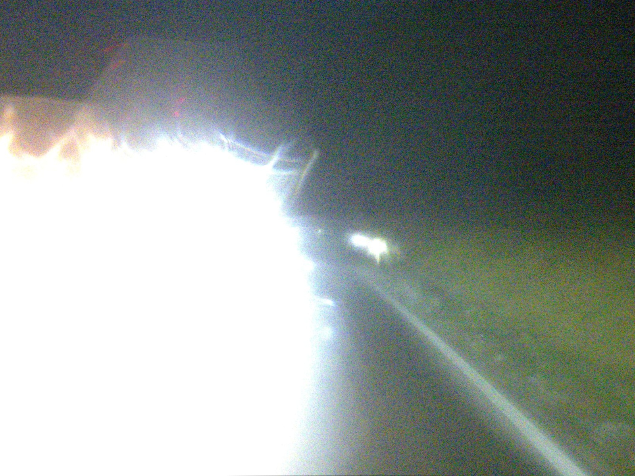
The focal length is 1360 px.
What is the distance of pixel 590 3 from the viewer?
28948 millimetres

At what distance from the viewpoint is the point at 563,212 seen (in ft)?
86.1

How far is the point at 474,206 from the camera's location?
1611 inches

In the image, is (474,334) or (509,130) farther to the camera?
(509,130)

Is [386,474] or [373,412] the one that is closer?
[386,474]

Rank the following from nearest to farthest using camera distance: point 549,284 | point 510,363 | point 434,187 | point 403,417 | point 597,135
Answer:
point 403,417 → point 510,363 → point 549,284 → point 597,135 → point 434,187

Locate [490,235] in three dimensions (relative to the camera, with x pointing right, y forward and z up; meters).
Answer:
(4.47, 35.10, 0.06)

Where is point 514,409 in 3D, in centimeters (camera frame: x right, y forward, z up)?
(157, 1084, -136)

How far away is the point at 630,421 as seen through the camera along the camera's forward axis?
32.9ft

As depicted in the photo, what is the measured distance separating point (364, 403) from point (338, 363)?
117 inches

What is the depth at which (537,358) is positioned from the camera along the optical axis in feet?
49.4

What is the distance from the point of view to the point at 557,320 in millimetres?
18587

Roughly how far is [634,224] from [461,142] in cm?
3123

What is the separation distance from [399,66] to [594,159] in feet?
117

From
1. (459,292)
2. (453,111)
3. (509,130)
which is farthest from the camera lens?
(453,111)

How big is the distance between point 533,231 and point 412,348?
1478cm

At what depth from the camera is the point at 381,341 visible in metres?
16.5

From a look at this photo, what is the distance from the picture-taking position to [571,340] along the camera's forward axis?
648 inches

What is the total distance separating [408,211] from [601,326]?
1670 inches

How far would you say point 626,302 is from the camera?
685 inches

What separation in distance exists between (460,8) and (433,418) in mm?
49806

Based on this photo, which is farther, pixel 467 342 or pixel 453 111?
pixel 453 111

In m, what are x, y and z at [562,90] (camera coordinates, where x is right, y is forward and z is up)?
(5.10, 28.21, 3.05)
